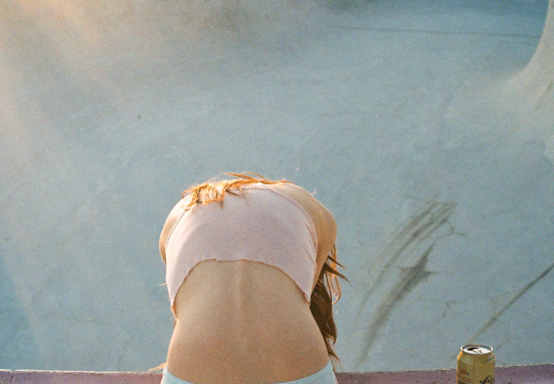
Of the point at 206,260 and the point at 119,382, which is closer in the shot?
the point at 206,260

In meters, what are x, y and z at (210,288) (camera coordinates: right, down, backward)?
(-0.20, 0.29, -2.38)

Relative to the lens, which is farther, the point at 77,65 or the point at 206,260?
the point at 77,65

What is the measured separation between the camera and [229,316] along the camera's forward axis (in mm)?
2345

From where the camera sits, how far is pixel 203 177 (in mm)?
6904

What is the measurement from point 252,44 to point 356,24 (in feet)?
7.01

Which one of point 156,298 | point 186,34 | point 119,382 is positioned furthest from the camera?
point 186,34

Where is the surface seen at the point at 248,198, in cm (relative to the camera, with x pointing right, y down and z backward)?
(-9, 2, -247)

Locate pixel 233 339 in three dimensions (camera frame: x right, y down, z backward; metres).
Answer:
(-0.13, 0.43, -2.32)

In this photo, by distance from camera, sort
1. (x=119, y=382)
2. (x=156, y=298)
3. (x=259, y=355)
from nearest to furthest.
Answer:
1. (x=259, y=355)
2. (x=119, y=382)
3. (x=156, y=298)

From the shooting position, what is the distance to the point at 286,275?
241cm

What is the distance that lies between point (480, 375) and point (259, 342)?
67cm

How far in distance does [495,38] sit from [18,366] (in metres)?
8.11

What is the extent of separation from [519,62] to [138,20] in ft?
15.4

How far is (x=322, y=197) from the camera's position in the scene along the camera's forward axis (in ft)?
21.9

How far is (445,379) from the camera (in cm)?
305

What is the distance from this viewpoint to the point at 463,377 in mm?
2417

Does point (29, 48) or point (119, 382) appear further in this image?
point (29, 48)

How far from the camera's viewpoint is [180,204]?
8.69 feet

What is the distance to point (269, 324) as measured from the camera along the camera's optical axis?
7.68 feet

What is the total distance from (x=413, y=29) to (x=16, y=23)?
5641mm

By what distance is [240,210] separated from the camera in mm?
2428

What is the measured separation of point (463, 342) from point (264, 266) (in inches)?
116
